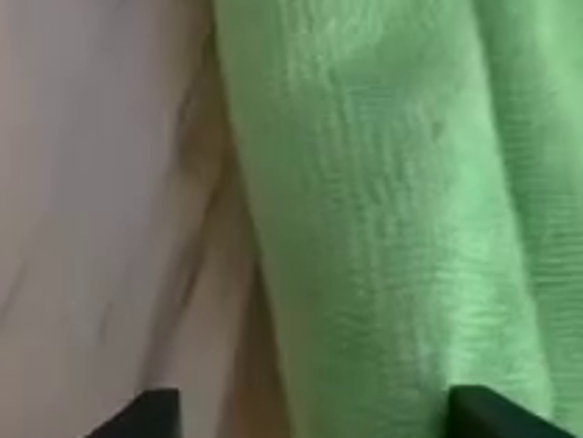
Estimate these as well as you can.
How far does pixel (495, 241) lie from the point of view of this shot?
approx. 5.1 in
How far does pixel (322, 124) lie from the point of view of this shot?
approx. 4.8 in
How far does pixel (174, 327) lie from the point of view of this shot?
approx. 5.1 in
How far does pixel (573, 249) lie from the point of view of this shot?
approx. 5.6 in
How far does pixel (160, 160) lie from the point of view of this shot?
approx. 5.4 in
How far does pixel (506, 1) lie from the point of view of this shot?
approx. 6.0 in
